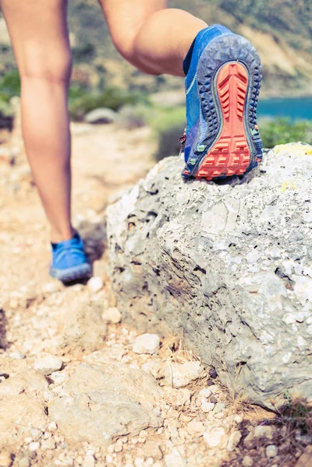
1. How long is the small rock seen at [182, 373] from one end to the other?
About 0.066 metres
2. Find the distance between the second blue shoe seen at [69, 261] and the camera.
About 1.386 metres
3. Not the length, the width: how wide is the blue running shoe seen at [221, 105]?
About 0.111 metres
